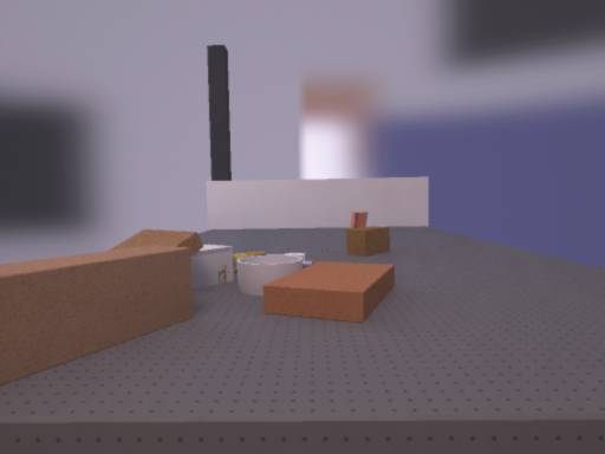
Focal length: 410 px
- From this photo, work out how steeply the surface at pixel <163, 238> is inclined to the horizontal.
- 25 deg
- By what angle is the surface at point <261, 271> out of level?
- 90 deg
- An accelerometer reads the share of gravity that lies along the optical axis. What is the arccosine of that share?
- 86 deg
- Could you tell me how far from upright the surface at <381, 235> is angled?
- 0 deg
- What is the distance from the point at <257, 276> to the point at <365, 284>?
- 12.7 cm
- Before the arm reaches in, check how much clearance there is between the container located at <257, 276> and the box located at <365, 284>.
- 0.4 cm
